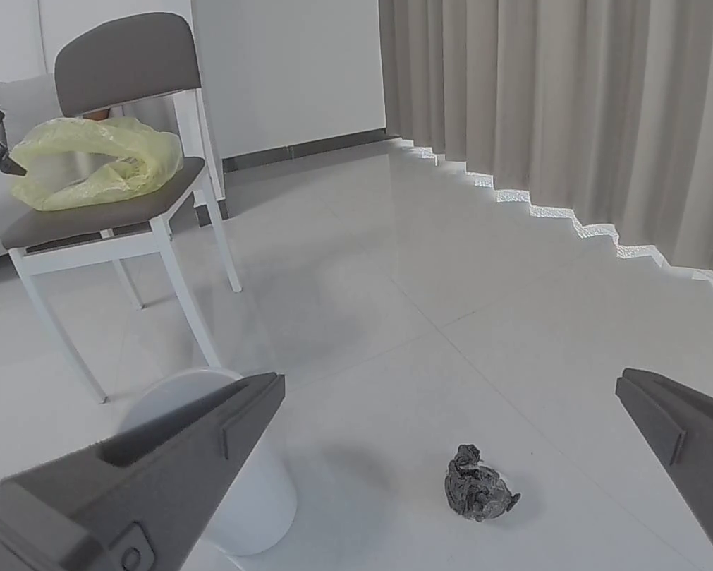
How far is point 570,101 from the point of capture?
99.9cm

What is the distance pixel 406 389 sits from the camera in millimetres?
775

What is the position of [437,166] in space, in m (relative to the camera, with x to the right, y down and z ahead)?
(0.432, -0.641, 1.890)

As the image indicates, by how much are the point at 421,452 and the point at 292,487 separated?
22.9cm

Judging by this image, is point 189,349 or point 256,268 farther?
point 256,268

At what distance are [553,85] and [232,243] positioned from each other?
1334 mm

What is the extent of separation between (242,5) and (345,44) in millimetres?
671

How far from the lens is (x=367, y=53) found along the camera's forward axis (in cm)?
205.6

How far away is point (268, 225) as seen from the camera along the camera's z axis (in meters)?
1.522

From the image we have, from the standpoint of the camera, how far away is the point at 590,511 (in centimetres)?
48.3

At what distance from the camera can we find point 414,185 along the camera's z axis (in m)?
1.701

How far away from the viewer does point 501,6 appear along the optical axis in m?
1.022

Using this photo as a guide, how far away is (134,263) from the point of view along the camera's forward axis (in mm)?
1386

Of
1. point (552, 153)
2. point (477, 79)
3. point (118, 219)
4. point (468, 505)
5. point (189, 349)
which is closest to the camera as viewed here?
point (468, 505)

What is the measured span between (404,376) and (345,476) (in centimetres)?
24.8

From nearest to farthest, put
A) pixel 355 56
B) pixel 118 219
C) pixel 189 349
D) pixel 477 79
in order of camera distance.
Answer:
pixel 118 219
pixel 189 349
pixel 477 79
pixel 355 56

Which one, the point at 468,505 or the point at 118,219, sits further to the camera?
the point at 118,219

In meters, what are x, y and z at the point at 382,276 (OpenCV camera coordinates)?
(0.077, -0.026, 1.120)

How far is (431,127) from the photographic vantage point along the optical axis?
185.2 cm

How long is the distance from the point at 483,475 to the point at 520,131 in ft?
4.252

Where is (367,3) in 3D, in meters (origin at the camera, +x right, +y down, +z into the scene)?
(-0.019, -1.740, 1.873)

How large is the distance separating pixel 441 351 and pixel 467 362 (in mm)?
69

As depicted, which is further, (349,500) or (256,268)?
(256,268)
